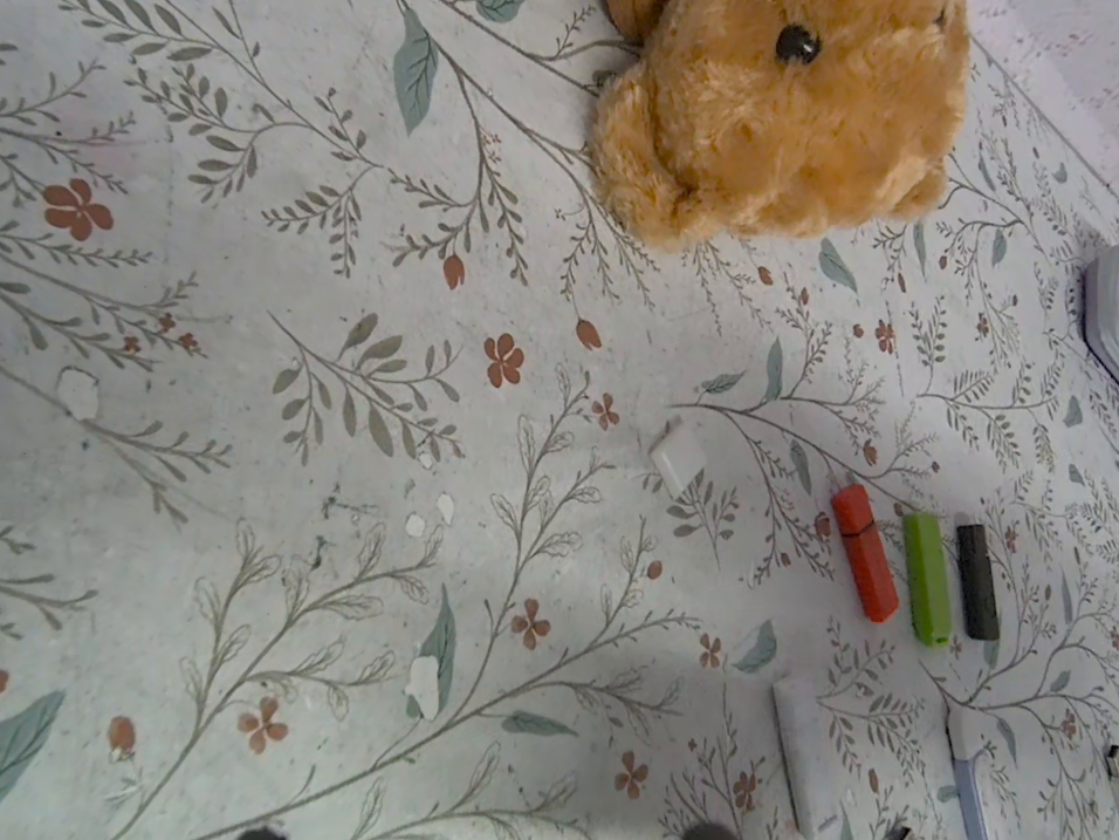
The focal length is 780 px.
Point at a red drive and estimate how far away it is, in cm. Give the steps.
Location: (863, 568)
Edge pixels: (845, 486), (886, 620)
Size in pixels = √((886 - 845)² + (620 - 486)²) = 140 px
True size ≈ 5.7 cm
Depth = focal length · true size / size in pixels = 780 · 5.7 / 140 = 31.8 cm
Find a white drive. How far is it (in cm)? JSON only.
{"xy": [804, 755], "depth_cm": 30.2}
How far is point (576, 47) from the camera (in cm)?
29.3
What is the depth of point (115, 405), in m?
0.191
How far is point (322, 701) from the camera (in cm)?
20.8
